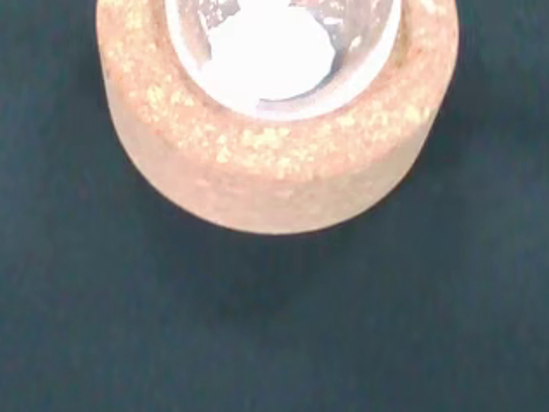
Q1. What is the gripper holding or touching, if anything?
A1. No gripper fingers are in view, so nothing can be seen being held or touched.

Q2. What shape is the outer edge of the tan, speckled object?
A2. Its outer edge is rounded, like part of a circle.

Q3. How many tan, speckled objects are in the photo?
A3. Just one.

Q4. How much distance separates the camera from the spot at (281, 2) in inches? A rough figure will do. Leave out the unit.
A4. 8

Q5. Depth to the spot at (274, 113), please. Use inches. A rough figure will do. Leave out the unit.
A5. 8

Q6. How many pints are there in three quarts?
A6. There are six pints in three quarts.

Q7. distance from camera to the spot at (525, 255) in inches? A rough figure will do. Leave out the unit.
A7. 10

